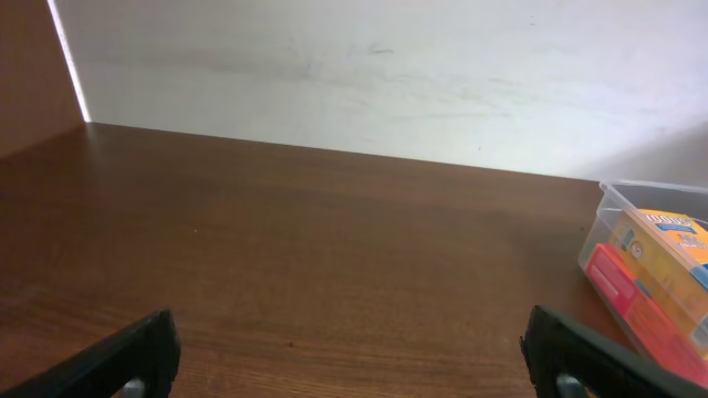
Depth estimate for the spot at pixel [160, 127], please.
663 millimeters.
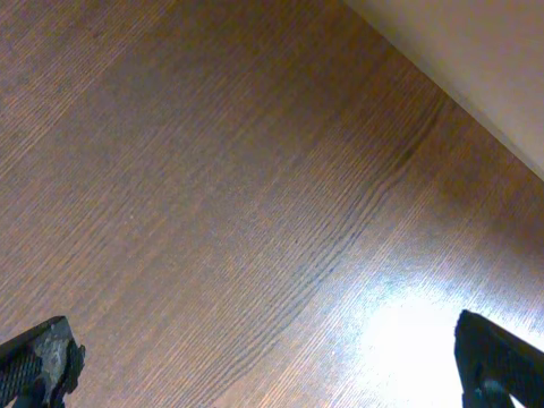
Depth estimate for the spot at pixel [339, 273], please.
345 millimeters.
